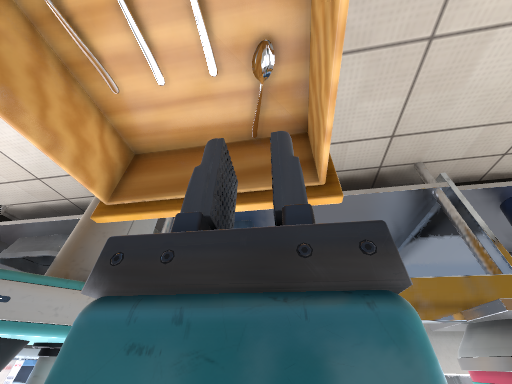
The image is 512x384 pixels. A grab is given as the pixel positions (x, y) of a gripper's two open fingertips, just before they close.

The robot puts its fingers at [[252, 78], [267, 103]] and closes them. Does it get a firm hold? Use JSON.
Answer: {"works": false, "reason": "slips"}

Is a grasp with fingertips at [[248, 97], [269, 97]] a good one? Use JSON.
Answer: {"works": true}

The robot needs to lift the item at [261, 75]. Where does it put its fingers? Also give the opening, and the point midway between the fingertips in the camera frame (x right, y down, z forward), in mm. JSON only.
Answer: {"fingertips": [[249, 96], [268, 97]], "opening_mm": 27, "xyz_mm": [5, -135, 296]}

